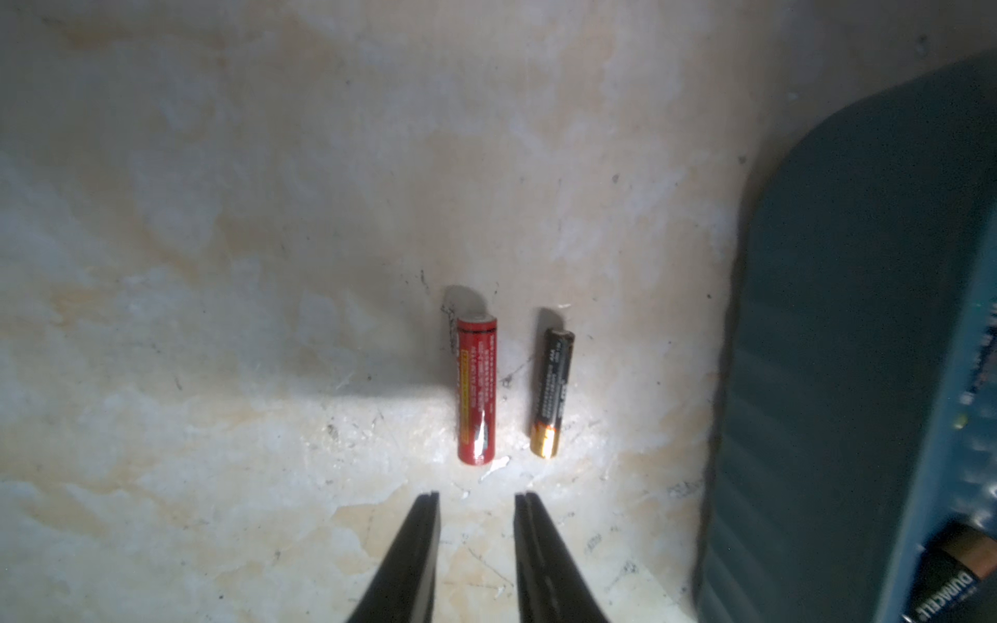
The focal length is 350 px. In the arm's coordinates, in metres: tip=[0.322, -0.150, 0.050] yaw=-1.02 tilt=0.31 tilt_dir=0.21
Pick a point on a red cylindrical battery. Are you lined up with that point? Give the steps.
Red cylindrical battery: pixel (477, 391)
Where the gripper would land: (479, 459)
Gap right in the image ≈ 0.000 m
Gap up in the image ≈ 0.022 m
Image right, in the arm's axes = (cos(yaw), sin(yaw)) = (cos(-1.02), sin(-1.02)) = (0.523, -0.852)
Image up, in the arm's axes = (-sin(yaw), cos(yaw)) = (0.852, 0.523)
Move = gap right · image right + gap up · image up = 0.000 · (0.523, -0.852) + 0.022 · (0.852, 0.523) = (0.019, 0.012) m
Goal = tip + move = (0.322, -0.150) + (0.019, 0.012) = (0.341, -0.138) m
Distance to move = √(0.019² + 0.012²) = 0.022 m
Lined up (within 0.02 m)? 0.022 ≥ 0.02, so no
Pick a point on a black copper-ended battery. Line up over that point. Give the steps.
Black copper-ended battery: pixel (552, 393)
Where the gripper would land: (479, 459)
Gap right in the image ≈ 0.025 m
Gap up in the image ≈ 0.020 m
Image right, in the arm's axes = (cos(yaw), sin(yaw)) = (cos(-1.02), sin(-1.02)) = (0.523, -0.852)
Image up, in the arm's axes = (-sin(yaw), cos(yaw)) = (0.852, 0.523)
Move = gap right · image right + gap up · image up = 0.025 · (0.523, -0.852) + 0.020 · (0.852, 0.523) = (0.030, -0.011) m
Goal = tip + move = (0.322, -0.150) + (0.030, -0.011) = (0.352, -0.161) m
Distance to move = √(0.030² + (-0.011)²) = 0.032 m
Already lined up (within 0.02 m)? 0.032 ≥ 0.02, so no
